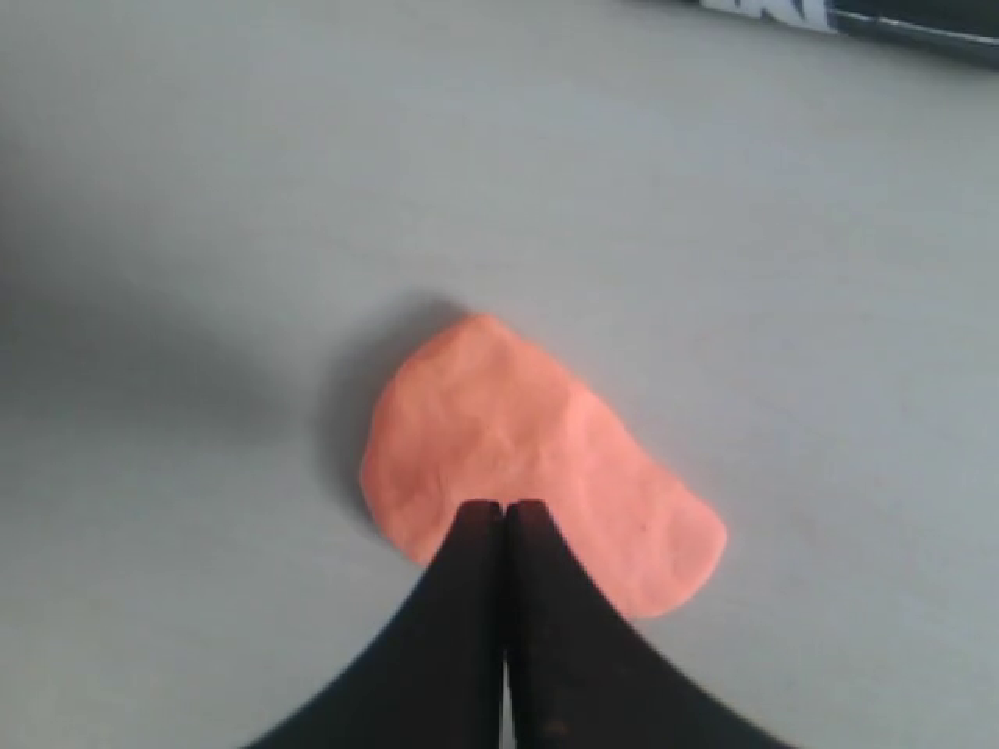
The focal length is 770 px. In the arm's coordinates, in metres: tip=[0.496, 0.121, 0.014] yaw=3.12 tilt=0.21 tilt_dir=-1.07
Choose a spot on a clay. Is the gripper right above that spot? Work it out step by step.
Clay: pixel (479, 417)
Spot straight below the gripper: (517, 499)
Offset right in the picture: about -0.008 m
Offset up in the picture: about 0.016 m
Picture right, in the arm's axes = (cos(yaw), sin(yaw)) = (cos(3.12), sin(3.12)) = (-1.000, 0.022)
Picture up, in the arm's axes = (-sin(yaw), cos(yaw)) = (-0.022, -1.000)
Move = offset right * picture right + offset up * picture up = -0.008 * (-1.000, 0.022) + 0.016 * (-0.022, -1.000) = (0.008, -0.016) m
Target = tip + move = (0.496, 0.121) + (0.008, -0.016) = (0.504, 0.105) m
Distance to move = sqrt(0.008^2 + (-0.016)^2) = 0.018 m
Lined up (within 0.02 m)? 0.018 < 0.02, so yes
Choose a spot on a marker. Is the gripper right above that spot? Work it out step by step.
Marker: pixel (952, 27)
Spot straight below the gripper: (517, 499)
Offset right in the picture: about 0.071 m
Offset up in the picture: about 0.087 m
Picture right, in the arm's axes = (cos(yaw), sin(yaw)) = (cos(3.12), sin(3.12)) = (-1.000, 0.022)
Picture up, in the arm's axes = (-sin(yaw), cos(yaw)) = (-0.022, -1.000)
Move = offset right * picture right + offset up * picture up = 0.071 * (-1.000, 0.022) + 0.087 * (-0.022, -1.000) = (-0.073, -0.085) m
Target = tip + move = (0.496, 0.121) + (-0.073, -0.085) = (0.423, 0.036) m
Distance to move = sqrt((-0.073)^2 + (-0.085)^2) = 0.112 m
Lined up (within 0.02 m)? 0.112 >= 0.02, so no
